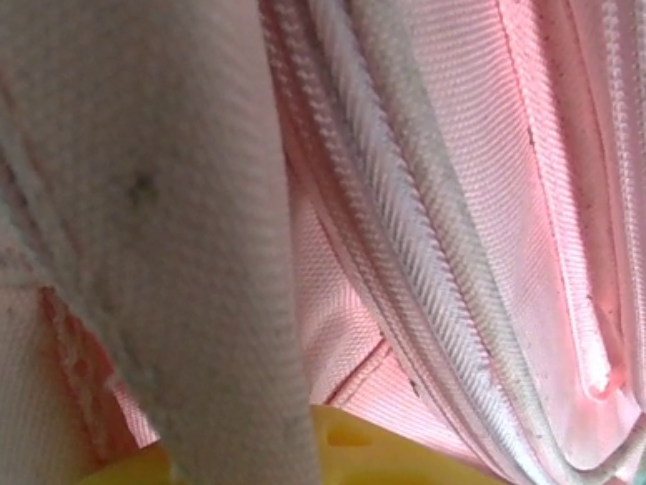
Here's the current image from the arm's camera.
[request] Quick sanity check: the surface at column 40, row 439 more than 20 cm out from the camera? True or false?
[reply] False.
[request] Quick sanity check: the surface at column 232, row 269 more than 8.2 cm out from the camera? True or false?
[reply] False.
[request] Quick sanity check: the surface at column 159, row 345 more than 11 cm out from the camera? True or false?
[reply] False.
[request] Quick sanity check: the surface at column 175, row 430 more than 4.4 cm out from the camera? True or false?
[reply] True.
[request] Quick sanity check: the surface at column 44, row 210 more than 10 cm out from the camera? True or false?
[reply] False.
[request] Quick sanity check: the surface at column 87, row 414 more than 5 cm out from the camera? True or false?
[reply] True.
